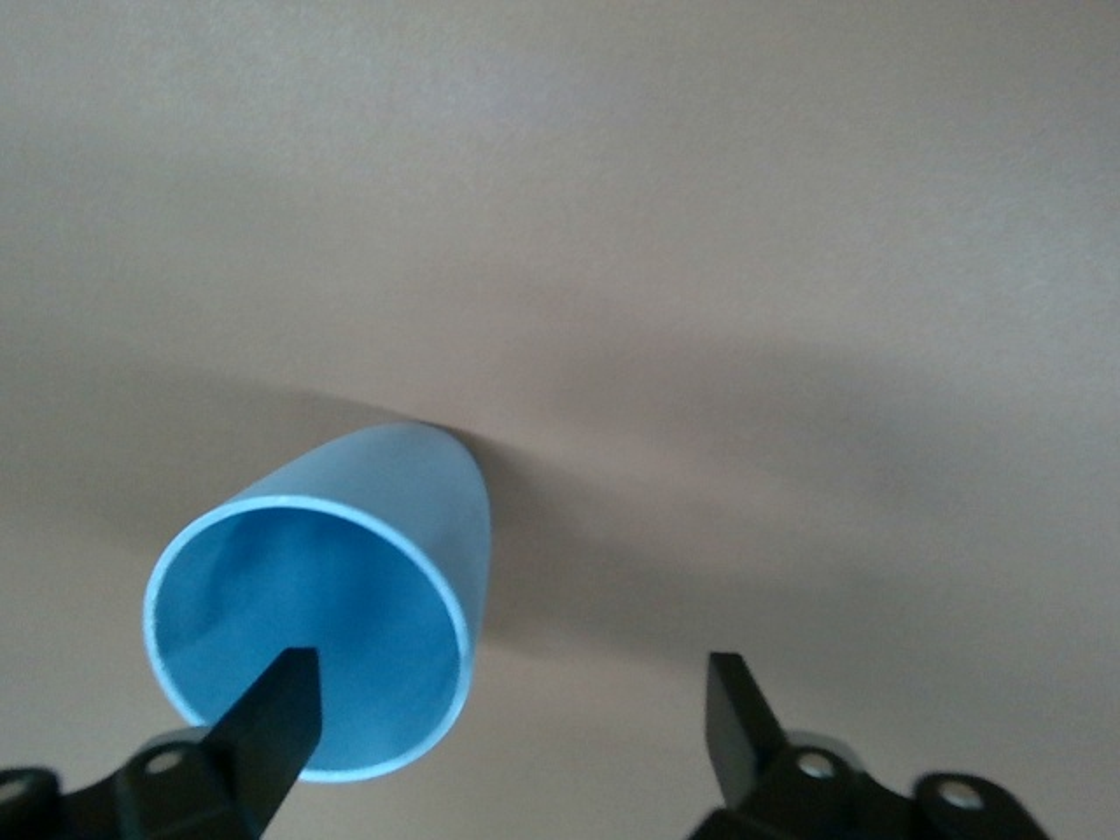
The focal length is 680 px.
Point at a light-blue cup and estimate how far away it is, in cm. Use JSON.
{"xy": [352, 555], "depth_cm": 24.7}
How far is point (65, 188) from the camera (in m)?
0.23
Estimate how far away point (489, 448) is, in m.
0.26
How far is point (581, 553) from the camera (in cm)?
26.7
